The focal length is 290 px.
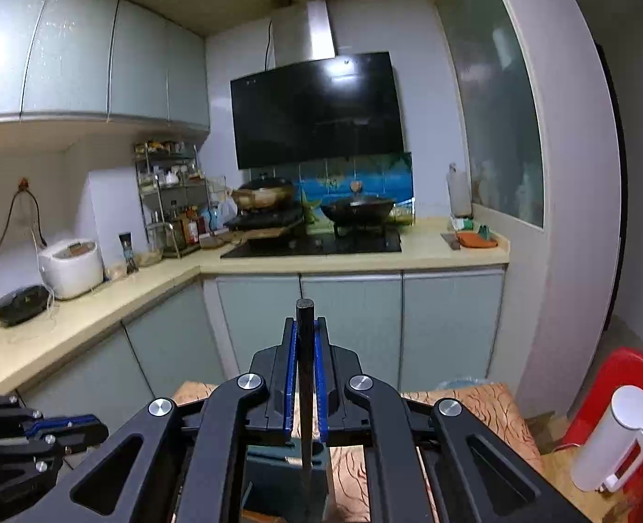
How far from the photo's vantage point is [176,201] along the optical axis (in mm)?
1333

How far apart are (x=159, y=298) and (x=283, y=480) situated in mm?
876

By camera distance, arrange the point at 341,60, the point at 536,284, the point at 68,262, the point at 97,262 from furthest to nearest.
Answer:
the point at 341,60, the point at 97,262, the point at 68,262, the point at 536,284

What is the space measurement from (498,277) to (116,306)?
1.255m

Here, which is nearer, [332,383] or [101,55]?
[332,383]

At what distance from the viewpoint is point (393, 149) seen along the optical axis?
1231mm

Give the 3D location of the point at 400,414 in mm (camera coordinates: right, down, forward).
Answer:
(20, 38, 62)

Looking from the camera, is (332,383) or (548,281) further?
(548,281)

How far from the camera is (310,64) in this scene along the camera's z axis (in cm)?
115.9

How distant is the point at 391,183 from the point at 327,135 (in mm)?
398

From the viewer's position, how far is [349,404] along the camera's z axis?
0.234 feet

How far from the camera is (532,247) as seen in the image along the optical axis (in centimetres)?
65.1

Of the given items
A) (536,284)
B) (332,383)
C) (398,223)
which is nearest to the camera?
(332,383)

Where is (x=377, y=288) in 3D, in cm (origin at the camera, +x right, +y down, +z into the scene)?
(19.5, 9.2, 97.2)

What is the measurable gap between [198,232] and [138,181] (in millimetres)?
430

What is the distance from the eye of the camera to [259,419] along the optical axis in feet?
0.211

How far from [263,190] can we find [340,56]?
0.771 meters

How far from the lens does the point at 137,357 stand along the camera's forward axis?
29.67 inches

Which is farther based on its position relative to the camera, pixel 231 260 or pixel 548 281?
pixel 231 260

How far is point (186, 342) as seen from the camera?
101.8 centimetres

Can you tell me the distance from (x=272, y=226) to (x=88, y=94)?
96.2 centimetres

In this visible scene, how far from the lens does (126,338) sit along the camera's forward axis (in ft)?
2.353

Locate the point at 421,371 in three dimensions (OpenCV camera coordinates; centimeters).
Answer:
(40.5, 44.0, 103.8)
